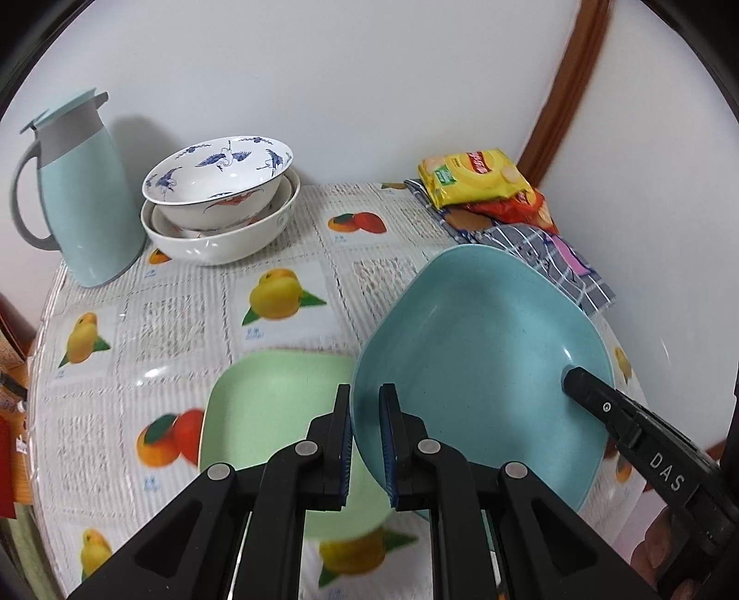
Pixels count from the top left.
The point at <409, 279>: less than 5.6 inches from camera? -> no
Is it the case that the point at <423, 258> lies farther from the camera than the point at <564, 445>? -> yes
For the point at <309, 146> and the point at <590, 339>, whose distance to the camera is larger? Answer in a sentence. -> The more distant is the point at <309, 146>.
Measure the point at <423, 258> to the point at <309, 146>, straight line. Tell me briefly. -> 9.9 inches
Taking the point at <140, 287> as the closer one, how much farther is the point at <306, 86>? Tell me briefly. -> About 1.6 inches.
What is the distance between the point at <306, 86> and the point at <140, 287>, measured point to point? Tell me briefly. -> Straight line: 13.7 inches.
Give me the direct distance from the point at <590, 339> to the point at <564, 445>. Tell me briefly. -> Somewhere around 2.6 inches.
